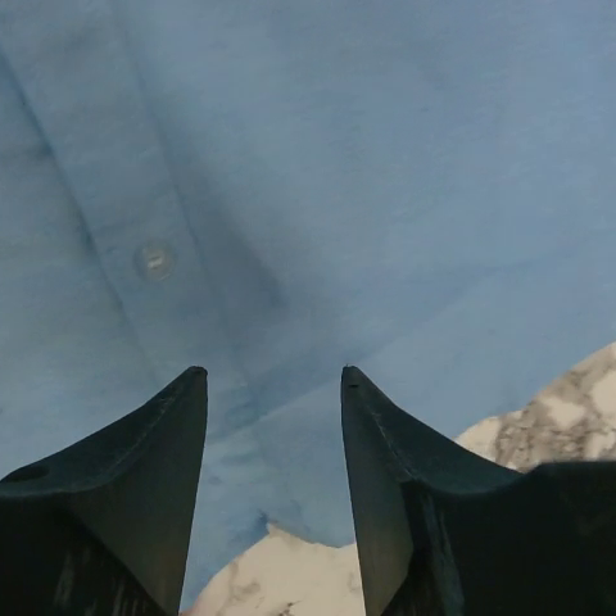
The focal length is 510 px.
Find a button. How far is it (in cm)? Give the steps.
Position in the image: (154, 257)
Edge pixels: (155, 241), (155, 279)
Span in the image = 279 - 241 = 38 px
Real span ≈ 1.3 cm
Distance from the camera = focal length * real span / span in the image = 510 * 1.3 / 38 = 17.4 cm
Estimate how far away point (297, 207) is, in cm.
18.4
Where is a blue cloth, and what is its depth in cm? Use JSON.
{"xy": [439, 195], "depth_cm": 20.2}
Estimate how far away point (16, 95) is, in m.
0.136
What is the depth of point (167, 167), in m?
0.164
